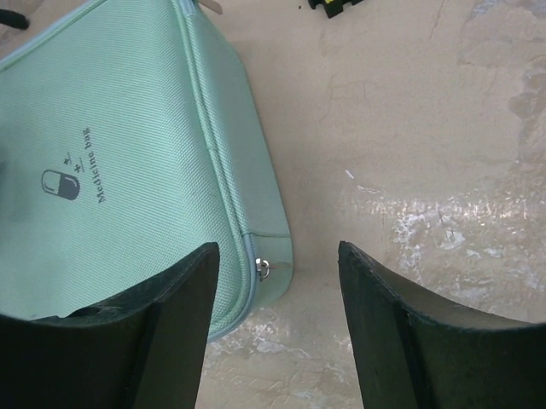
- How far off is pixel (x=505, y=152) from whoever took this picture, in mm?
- 232 millimeters
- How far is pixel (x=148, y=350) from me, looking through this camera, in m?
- 0.07 meters
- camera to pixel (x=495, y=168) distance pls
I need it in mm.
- 233 millimeters
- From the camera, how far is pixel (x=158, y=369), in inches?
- 3 inches
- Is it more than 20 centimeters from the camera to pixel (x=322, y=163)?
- yes
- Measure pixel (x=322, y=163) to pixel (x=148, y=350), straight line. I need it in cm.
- 22 centimeters
